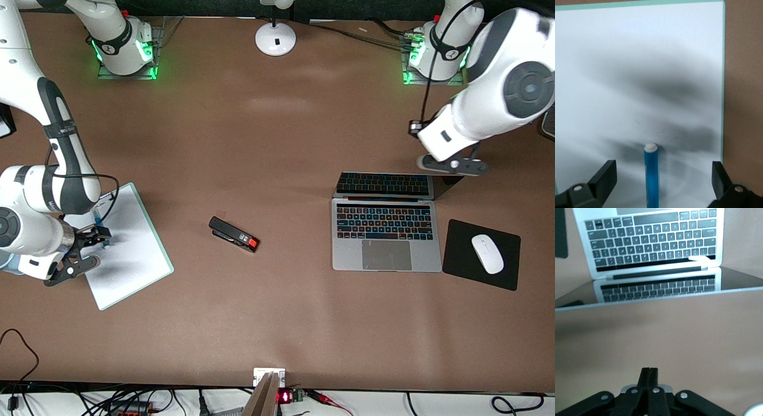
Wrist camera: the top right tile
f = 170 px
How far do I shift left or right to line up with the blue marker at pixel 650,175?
left: 0.8 inches
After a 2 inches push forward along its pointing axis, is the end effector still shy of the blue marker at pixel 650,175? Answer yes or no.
no
